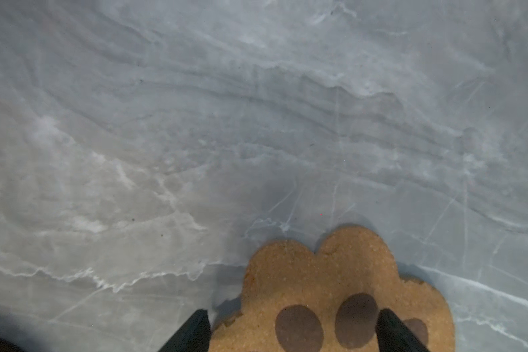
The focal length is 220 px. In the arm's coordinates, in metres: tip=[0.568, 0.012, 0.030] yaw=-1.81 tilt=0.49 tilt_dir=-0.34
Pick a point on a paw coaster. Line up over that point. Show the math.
Paw coaster: pixel (331, 277)
Where the gripper would land: (293, 311)
Error right in the image ~ 0.017 m
Error up in the image ~ 0.014 m
Image right, in the arm's axes = (cos(yaw), sin(yaw)) = (cos(-1.81), sin(-1.81)) = (-0.237, -0.972)
Image up, in the arm's axes = (-sin(yaw), cos(yaw)) = (0.972, -0.237)
Move = error right * image right + error up * image up = 0.017 * (-0.237, -0.972) + 0.014 * (0.972, -0.237) = (0.010, -0.020) m
New position = tip + move = (0.568, 0.012) + (0.010, -0.020) = (0.578, -0.008) m
Distance to move = sqrt(0.010**2 + (-0.020)**2) = 0.022 m
Already lined up (within 0.02 m)? 0.022 >= 0.02, so no
